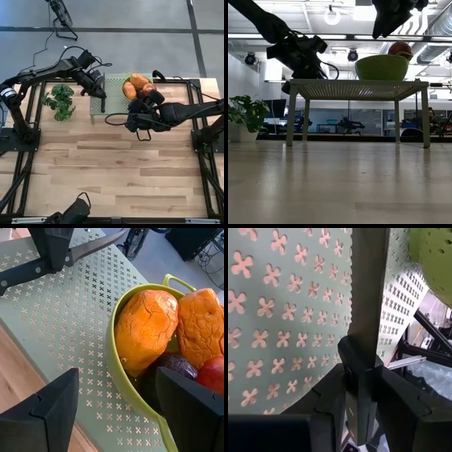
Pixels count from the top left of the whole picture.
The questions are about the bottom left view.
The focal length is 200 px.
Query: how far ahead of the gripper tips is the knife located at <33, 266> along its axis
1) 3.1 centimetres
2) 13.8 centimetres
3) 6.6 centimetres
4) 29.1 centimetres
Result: 2) 13.8 centimetres
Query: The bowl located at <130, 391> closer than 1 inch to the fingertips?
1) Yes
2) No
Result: 2) No
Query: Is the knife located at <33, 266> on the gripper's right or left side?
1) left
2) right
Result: 1) left
